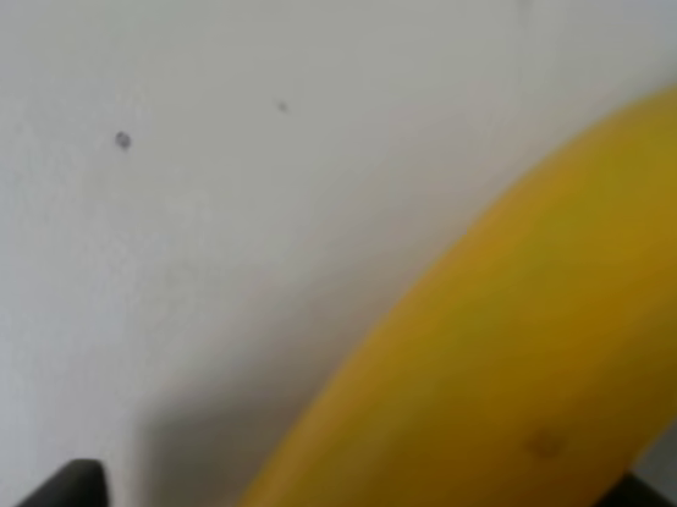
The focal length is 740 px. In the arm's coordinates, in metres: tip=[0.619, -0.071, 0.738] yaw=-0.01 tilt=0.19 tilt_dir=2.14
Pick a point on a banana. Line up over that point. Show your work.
Banana: pixel (469, 404)
Going straight down, the gripper lands at: (328, 479)
Error right in the image ≈ 0.020 m
Error up in the image ≈ 0.019 m
Image right, in the arm's axes = (cos(yaw), sin(yaw)) = (cos(-0.01), sin(-0.01)) = (1.000, -0.010)
Image up, in the arm's axes = (-sin(yaw), cos(yaw)) = (0.010, 1.000)
Move = error right · image right + error up · image up = 0.020 · (1.000, -0.010) + 0.019 · (0.010, 1.000) = (0.020, 0.019) m
Goal = tip + move = (0.619, -0.071) + (0.020, 0.019) = (0.639, -0.052) m
Length of the move = √(0.020² + 0.019²) = 0.028 m
Lined up before moving (within 0.02 m)? 0.028 ≥ 0.02, so no
